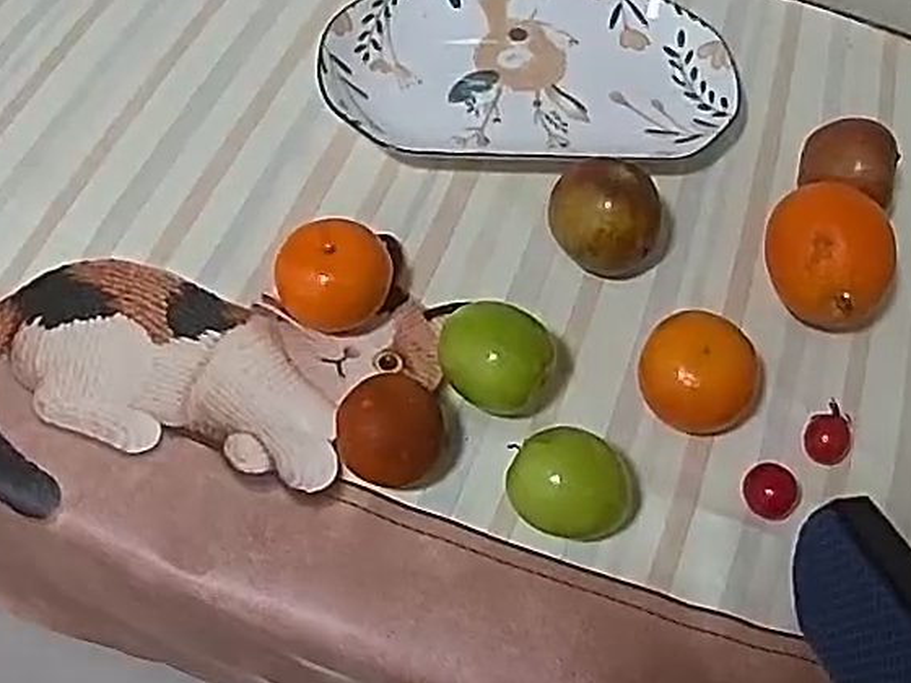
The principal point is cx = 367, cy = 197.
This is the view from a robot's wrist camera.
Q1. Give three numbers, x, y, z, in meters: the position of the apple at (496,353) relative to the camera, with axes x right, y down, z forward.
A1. (0.058, 0.071, 0.488)

